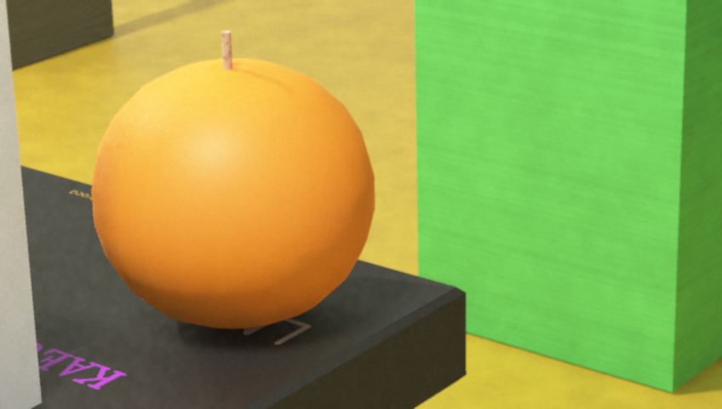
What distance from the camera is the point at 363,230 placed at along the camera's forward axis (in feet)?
1.78

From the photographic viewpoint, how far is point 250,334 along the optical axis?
0.55 m

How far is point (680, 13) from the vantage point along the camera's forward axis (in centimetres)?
193.3

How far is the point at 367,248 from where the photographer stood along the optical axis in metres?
2.46

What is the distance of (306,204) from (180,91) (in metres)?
0.04

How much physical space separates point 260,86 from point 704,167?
1.54 metres

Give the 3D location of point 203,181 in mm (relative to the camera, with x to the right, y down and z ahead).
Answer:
(-40, -6, 515)

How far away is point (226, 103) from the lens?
52.4 cm

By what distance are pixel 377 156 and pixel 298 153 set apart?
224.3cm

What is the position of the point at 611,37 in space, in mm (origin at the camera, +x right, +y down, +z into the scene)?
(245, -164, 1989)

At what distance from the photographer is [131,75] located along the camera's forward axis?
312.9 cm

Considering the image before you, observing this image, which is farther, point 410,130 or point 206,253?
point 410,130

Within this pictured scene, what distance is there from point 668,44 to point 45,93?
1.35 m

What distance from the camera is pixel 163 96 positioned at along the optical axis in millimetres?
532

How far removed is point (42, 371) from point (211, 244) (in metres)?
0.06

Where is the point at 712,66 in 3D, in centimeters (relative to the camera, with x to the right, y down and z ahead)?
(34.5, -13.5, 199.5)

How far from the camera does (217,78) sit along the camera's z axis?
21.00 inches

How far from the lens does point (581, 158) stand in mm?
2056

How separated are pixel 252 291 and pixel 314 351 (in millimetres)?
28
